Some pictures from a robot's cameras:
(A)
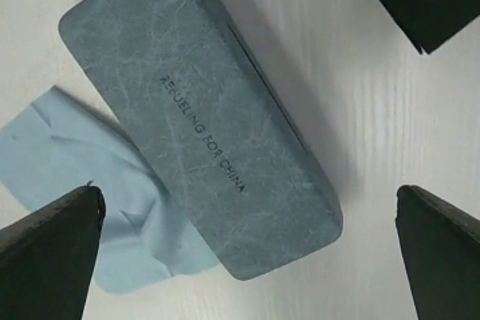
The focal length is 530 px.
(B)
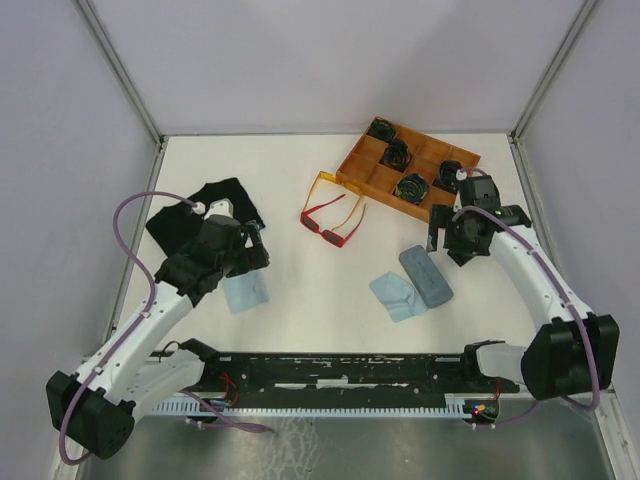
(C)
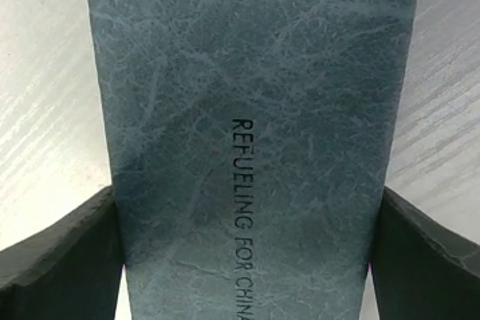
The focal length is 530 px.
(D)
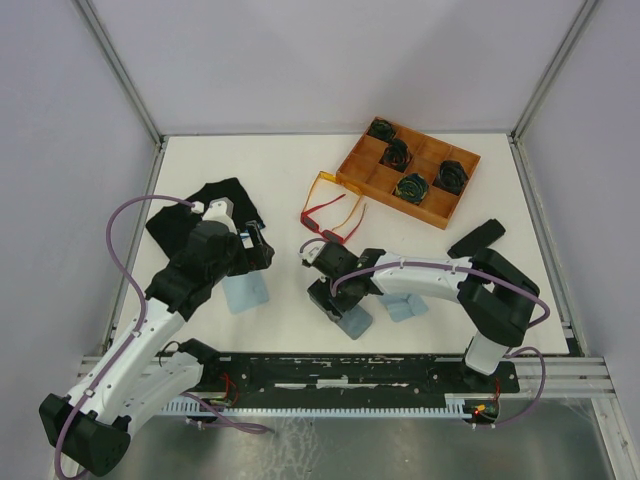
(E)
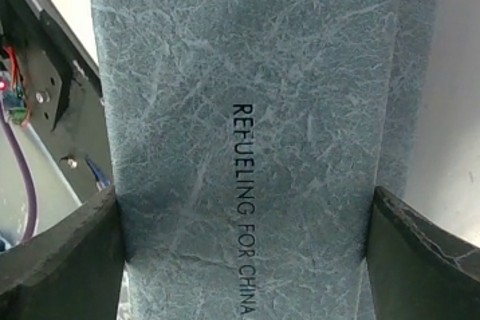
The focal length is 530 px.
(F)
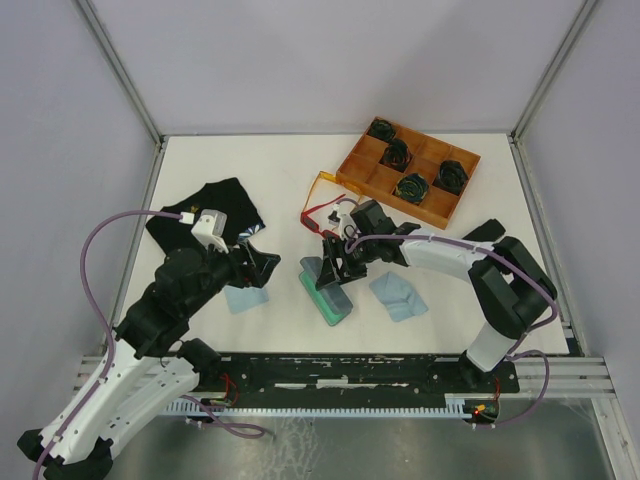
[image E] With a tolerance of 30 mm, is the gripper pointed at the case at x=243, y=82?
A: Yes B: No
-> B
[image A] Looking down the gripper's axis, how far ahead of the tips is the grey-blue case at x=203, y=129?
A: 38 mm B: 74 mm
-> B
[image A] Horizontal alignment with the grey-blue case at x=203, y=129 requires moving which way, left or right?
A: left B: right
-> A
